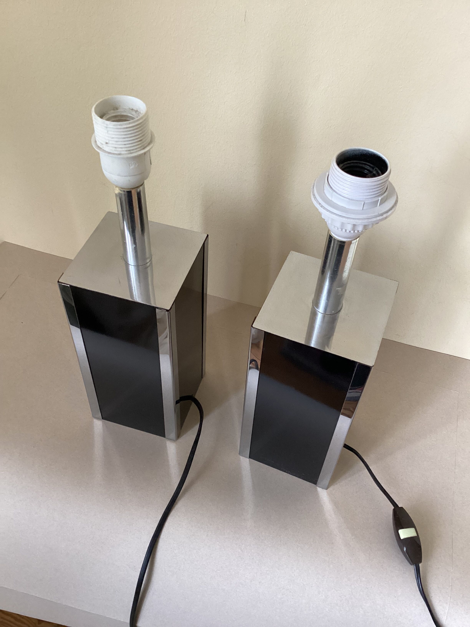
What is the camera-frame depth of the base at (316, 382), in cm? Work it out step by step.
Edge pixels: (353, 270), (279, 470)
Actual size across the line of sight ≈ 21.2 cm
Size in pixels = √((353 − 279)² + (470 − 270)²) = 213 px
Focal length ≈ 560 px
Depth = focal length × actual size / size in pixels = 560 × 21.2 / 213 = 55.7 cm
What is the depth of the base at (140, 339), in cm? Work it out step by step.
Edge pixels: (152, 221), (146, 432)
Actual size across the line of sight ≈ 21.9 cm
Size in pixels = √((152 − 146)² + (432 − 221)²) = 211 px
Depth = focal length × actual size / size in pixels = 560 × 21.9 / 211 = 58.1 cm
